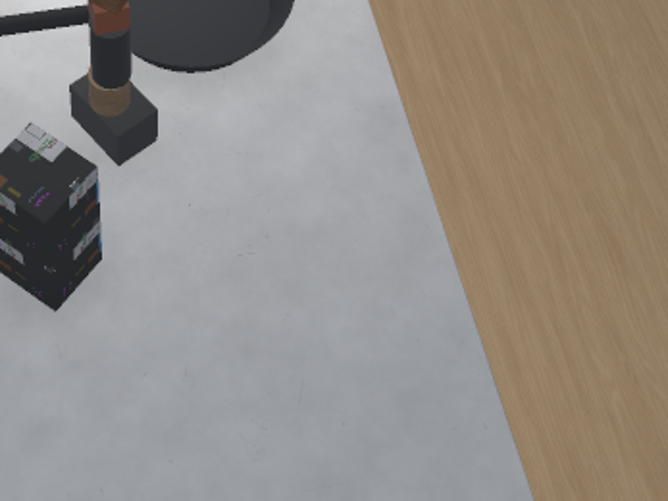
Operator: How far away from the viewer does the block at 120,128 sit? (Unit: cm)
Robot: 139
Operator: From the camera, how far is the box at 43,214? (Unit: cm)
Robot: 119
Operator: Which of the two, point 79,247 or point 387,20, is further from the camera?
Robot: point 387,20
Operator: Is it more than 80 cm from the camera to point 33,272? Reply YES or NO.
Robot: YES
Operator: Need depth of point 101,151 from the camera. (Unit: cm)
Robot: 145
Operator: Give me the range from the camera to point 208,37. (Unit: cm)
Robot: 153
Operator: Point 189,33: more than 68 cm from the lens or not? Reply YES or NO.
Robot: YES
